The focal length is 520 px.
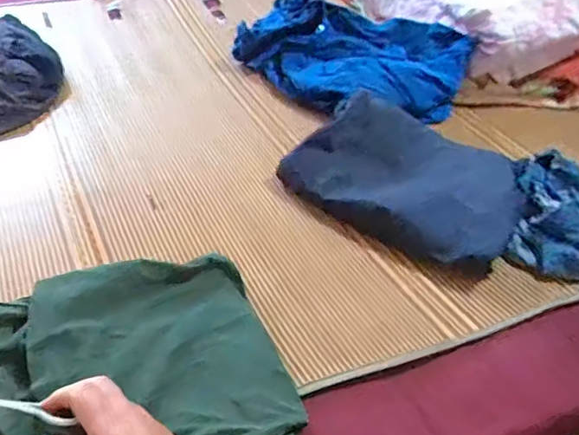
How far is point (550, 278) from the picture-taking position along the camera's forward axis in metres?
0.693

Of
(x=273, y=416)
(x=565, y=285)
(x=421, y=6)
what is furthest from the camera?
(x=421, y=6)

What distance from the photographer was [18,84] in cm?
77.6

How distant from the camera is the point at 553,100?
104.6 centimetres

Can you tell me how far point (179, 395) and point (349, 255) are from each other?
305 millimetres

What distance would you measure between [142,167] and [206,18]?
535 mm

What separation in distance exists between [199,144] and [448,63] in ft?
1.549

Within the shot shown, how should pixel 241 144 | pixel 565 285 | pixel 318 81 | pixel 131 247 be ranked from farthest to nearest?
pixel 318 81 > pixel 241 144 > pixel 565 285 > pixel 131 247

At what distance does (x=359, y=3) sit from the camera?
127.2cm

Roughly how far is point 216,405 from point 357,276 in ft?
0.881

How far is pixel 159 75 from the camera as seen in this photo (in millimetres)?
938

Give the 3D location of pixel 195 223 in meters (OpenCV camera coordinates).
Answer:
(-0.125, 0.008, 0.671)

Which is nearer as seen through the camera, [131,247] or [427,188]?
[131,247]

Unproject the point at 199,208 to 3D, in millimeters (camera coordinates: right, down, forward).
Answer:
(-123, -12, 692)

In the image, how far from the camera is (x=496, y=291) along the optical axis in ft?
2.194

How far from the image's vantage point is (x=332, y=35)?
99.8cm

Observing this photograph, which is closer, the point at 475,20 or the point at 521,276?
the point at 521,276

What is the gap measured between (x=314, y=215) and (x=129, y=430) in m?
0.415

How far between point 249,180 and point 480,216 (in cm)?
29.6

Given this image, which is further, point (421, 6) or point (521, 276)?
point (421, 6)

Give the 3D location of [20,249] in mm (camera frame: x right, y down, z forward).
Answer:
(-323, 38, 578)

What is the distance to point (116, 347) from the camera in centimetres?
48.5

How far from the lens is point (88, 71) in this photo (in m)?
0.912
